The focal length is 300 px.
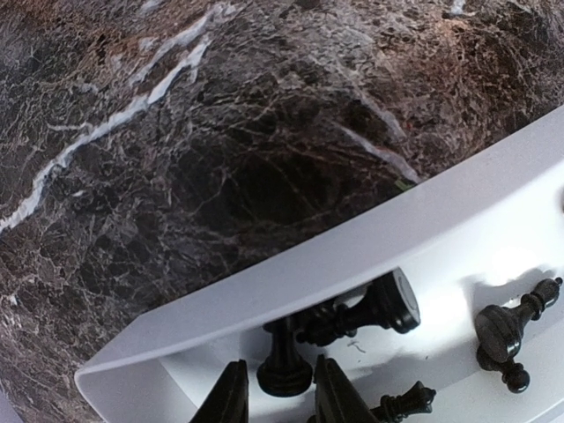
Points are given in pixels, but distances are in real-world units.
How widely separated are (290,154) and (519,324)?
88 millimetres

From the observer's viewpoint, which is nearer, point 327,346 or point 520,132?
point 520,132

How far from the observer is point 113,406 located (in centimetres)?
7.2

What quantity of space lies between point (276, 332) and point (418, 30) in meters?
0.099

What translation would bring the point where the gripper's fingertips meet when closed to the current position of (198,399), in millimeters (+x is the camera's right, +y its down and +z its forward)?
(-33, 22, 12)

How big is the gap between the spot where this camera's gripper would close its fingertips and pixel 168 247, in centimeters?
5.7

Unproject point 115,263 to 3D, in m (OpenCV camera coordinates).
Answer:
(-0.059, 0.019, 0.100)

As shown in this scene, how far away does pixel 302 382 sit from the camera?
8.5cm

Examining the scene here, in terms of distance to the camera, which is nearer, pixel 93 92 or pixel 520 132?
pixel 520 132

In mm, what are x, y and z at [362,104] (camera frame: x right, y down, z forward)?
(24, -29, 77)

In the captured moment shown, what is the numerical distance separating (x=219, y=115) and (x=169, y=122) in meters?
0.016

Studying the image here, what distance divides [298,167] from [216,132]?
0.026m

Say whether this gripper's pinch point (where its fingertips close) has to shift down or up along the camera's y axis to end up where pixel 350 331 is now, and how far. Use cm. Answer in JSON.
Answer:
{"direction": "up", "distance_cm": 2.0}

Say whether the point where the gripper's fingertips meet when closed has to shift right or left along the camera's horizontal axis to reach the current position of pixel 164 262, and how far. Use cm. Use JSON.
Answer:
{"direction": "left", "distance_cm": 3.9}

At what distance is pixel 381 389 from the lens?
0.091m

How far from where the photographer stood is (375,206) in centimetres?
8.2

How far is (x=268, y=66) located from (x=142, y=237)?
0.067 metres

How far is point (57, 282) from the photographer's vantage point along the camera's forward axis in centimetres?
10.8

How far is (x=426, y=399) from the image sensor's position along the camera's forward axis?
7.1cm

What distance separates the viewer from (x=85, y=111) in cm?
8.9

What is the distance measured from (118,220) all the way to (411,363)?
11.2 centimetres

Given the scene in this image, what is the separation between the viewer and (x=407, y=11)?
68 millimetres

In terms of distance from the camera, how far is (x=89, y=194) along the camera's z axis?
95 millimetres

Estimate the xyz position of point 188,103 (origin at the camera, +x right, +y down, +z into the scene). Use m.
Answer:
(-0.026, -0.032, 0.084)
